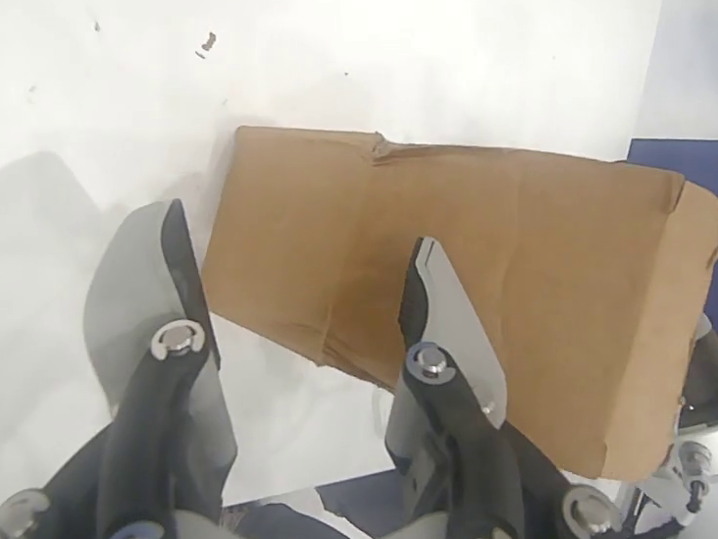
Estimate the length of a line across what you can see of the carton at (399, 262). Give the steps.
True size ≈ 16.7 cm
Endpoints: (216, 213), (690, 340)
Apparent size = sqrt((690 - 216)^2 + (340 - 213)^2) = 491 px
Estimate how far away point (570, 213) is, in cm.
12.7
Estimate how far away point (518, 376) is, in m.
0.131
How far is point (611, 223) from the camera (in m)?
0.123
